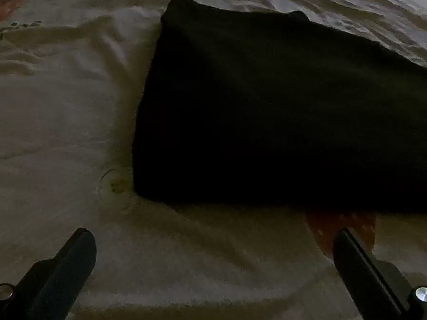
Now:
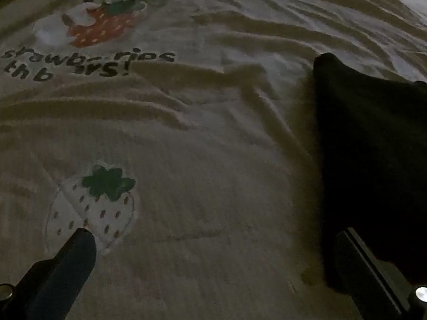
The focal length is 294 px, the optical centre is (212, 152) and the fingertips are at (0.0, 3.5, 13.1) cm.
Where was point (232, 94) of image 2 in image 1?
[82, 43]
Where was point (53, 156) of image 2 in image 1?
out of view
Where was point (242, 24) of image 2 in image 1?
out of view
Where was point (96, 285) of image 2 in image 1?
out of view
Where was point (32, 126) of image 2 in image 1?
out of view
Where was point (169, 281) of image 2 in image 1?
out of view
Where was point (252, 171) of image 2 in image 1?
[80, 99]
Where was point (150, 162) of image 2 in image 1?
out of view
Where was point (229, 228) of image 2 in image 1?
[48, 145]
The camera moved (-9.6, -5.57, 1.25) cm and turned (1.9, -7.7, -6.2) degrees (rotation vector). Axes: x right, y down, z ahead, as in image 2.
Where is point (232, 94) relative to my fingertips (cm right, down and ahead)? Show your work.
Same point in image 1: (82, 43)
Lens distortion: too large to triangulate
Depth: about 24.8 cm
Right of the camera: about 1.8 cm
Down from the camera: about -5.0 cm
From the fingertips = (right, down, depth) - fingertips = (1.8, -5.0, 24.8) - (0.0, 3.5, 13.1) = (1.8, -8.5, 11.7) cm
If I closed now, would that point be between the fingertips? no
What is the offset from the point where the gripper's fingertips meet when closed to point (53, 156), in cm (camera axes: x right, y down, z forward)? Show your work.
Same point in image 1: out of view, so can't triangulate
Depth: about 18.9 cm
Right of the camera: about -11.4 cm
Down from the camera: about 0.3 cm
From the fingertips = (right, down, depth) - fingertips = (-11.4, 0.3, 18.9) - (0.0, 3.5, 13.1) = (-11.4, -3.2, 5.8) cm
If I closed now, would that point be between the fingertips? no
